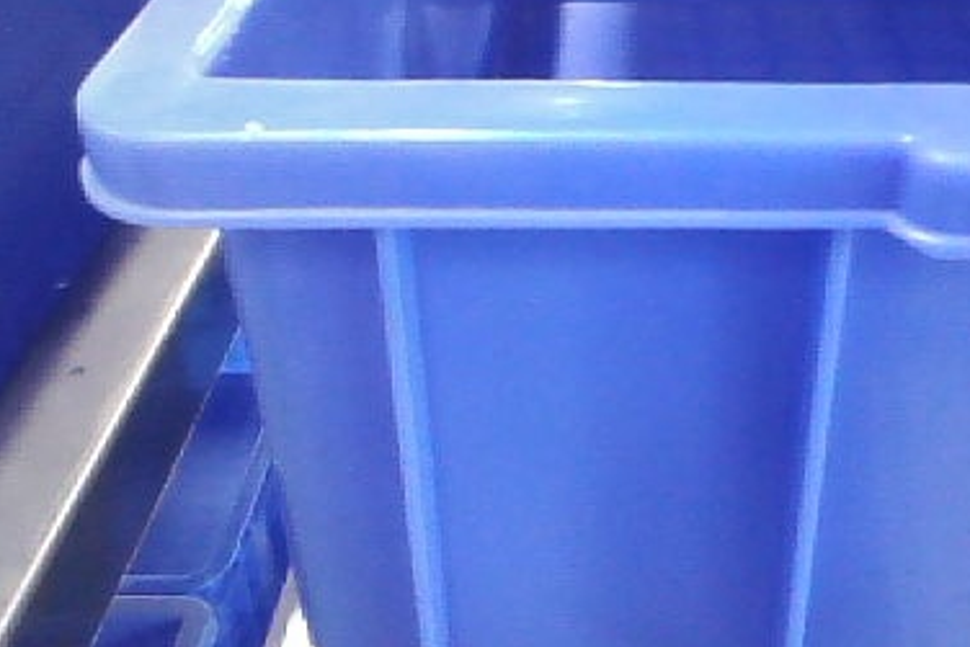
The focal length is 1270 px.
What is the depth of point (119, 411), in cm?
34.9
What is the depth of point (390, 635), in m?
0.245
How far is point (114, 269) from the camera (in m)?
0.407
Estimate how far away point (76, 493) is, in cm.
32.2
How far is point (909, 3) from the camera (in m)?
0.637
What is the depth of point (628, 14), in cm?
63.9
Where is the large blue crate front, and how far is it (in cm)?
(942, 81), 57.5 cm
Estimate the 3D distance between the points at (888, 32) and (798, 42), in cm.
4.4
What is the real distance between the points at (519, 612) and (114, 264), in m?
0.231
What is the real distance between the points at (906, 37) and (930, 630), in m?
0.412
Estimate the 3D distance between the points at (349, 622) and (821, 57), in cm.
40.8
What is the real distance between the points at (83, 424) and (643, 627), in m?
0.182
